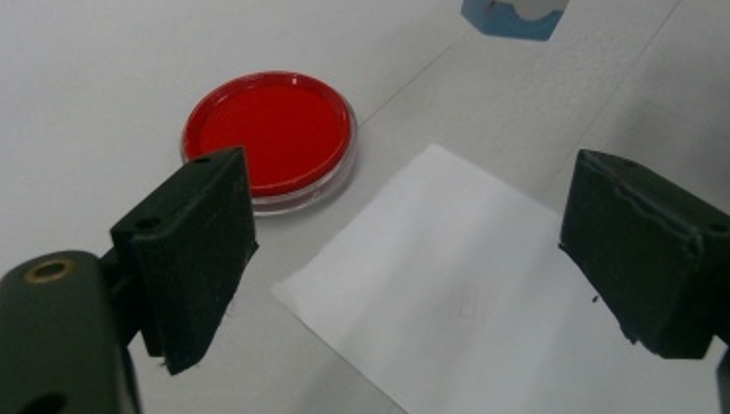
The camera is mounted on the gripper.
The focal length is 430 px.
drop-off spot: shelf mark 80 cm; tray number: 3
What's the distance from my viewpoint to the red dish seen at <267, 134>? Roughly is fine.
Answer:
approximately 0.20 m
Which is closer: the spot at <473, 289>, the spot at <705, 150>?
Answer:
the spot at <473, 289>
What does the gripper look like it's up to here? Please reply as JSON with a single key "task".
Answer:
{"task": "reaching over a white sheet with open jaws, near a round red item"}
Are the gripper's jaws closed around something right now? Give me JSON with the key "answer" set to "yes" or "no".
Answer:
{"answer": "no"}
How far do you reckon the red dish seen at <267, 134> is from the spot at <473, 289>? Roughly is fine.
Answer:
approximately 0.11 m
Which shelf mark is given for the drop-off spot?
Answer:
80 cm
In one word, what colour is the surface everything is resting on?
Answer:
White
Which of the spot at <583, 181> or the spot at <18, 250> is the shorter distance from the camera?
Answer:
the spot at <583, 181>
